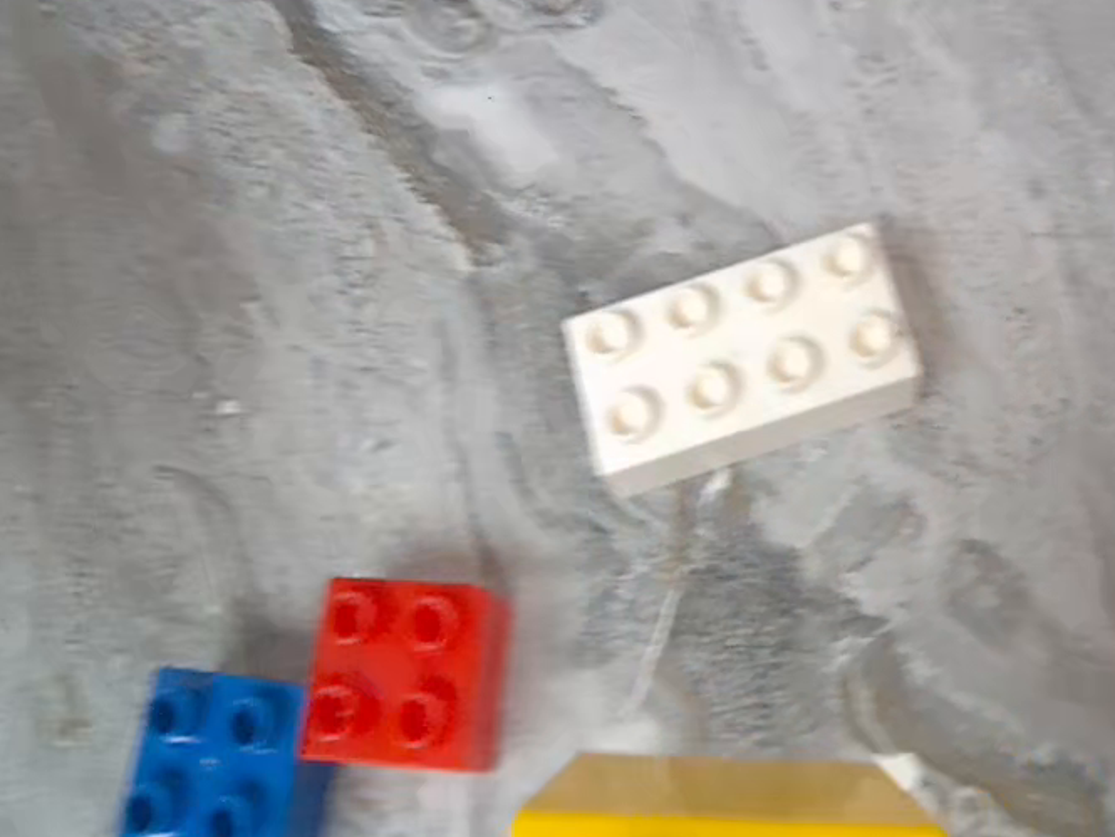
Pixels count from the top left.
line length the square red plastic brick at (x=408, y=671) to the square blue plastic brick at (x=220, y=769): 0.039 metres.
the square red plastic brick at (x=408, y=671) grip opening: 0.036 metres.
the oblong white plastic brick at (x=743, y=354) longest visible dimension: 0.066 metres.
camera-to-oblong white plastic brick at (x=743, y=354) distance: 0.219 metres.
